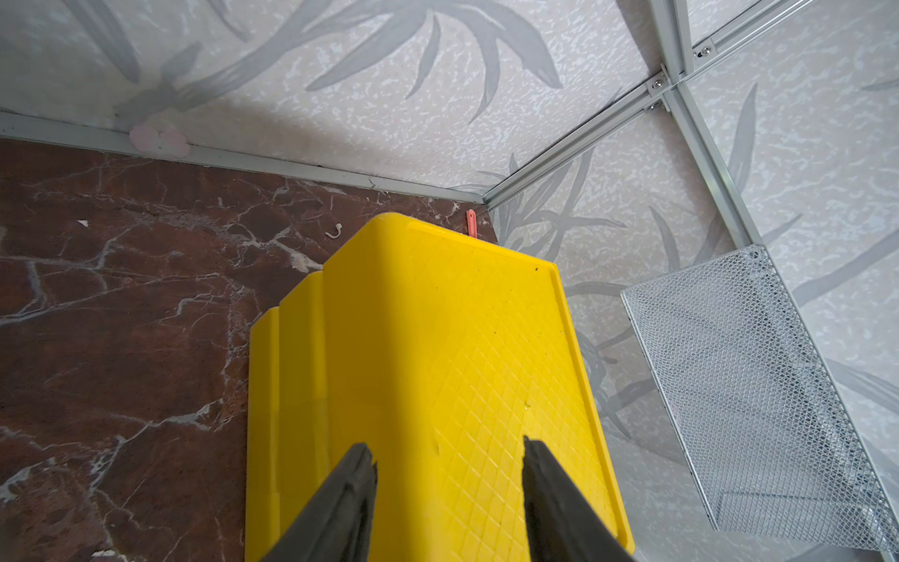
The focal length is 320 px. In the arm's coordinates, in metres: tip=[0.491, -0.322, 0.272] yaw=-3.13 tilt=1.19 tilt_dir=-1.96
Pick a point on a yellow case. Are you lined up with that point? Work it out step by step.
Yellow case: pixel (438, 367)
Where the gripper would land, going straight down: (227, 476)
Error right in the image ≈ 0.022 m
Error up in the image ≈ 0.037 m
Image right, in the arm's axes = (cos(yaw), sin(yaw)) = (cos(-3.13), sin(-3.13)) = (-1.000, -0.012)
Image up, in the arm's axes = (-sin(yaw), cos(yaw)) = (0.012, -1.000)
Move = error right * image right + error up * image up = 0.022 * (-1.000, -0.012) + 0.037 * (0.012, -1.000) = (-0.022, -0.037) m
Goal = tip + move = (0.491, -0.322) + (-0.022, -0.037) = (0.469, -0.359) m
Length of the move = sqrt((-0.022)^2 + (-0.037)^2) = 0.043 m
Lined up (within 0.02 m)? 0.043 >= 0.02, so no
